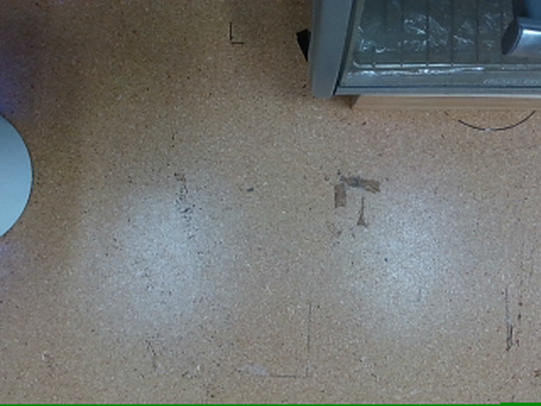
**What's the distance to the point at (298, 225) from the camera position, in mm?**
Its depth is about 510 mm.

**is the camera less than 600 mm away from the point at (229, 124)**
yes

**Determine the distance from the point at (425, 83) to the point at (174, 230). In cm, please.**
It comes to 26.9 cm.

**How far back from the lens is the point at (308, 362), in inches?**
Roughly 20.0 in from the viewpoint.

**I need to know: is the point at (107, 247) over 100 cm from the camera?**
no

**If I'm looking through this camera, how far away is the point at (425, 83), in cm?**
Its depth is about 42.7 cm.

